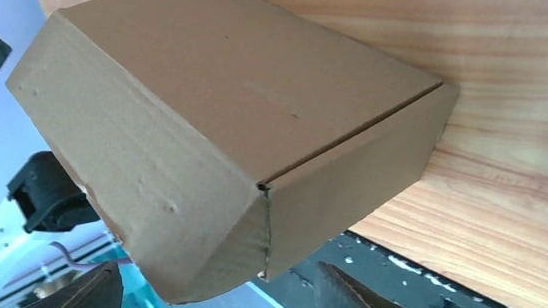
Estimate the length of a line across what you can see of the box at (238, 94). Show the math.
Real span ≈ 13.0 cm
Opposite edges: (89, 198), (329, 31)
Span in the image = √((329 - 89)² + (198 - 31)²) = 292 px
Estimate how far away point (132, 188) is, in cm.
15.8
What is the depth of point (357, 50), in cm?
18.3
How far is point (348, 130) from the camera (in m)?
0.143
